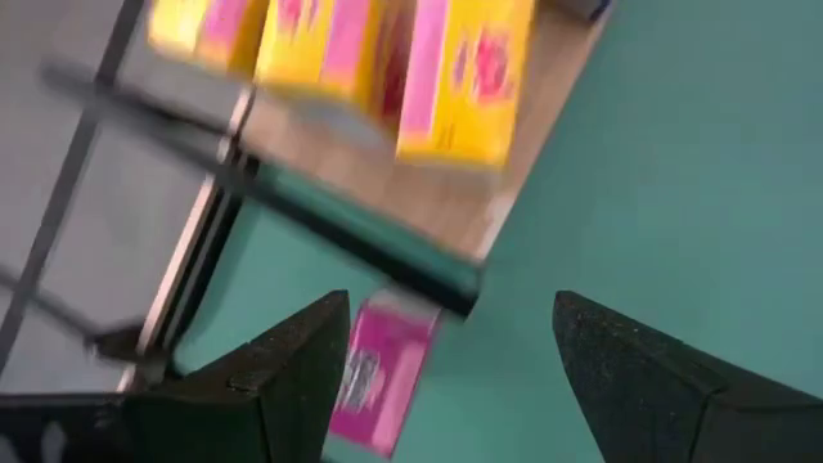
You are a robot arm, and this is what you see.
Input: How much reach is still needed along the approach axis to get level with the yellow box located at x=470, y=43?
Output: Roughly 7.6 cm.
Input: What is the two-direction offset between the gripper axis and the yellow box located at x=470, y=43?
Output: Right: 1.0 cm; up: 7.0 cm.
